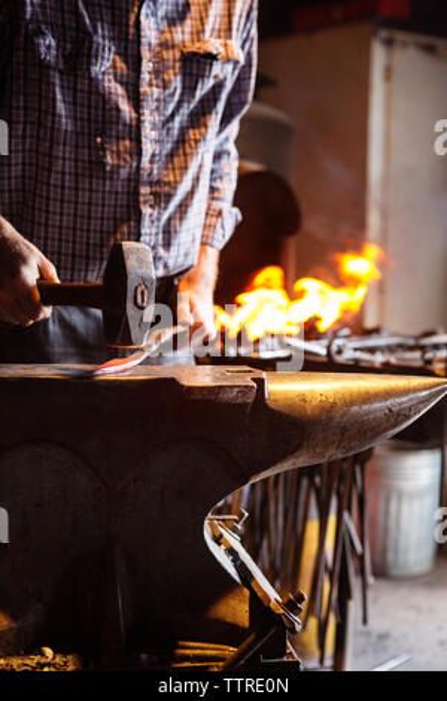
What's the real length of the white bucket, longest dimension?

About 0.52 metres

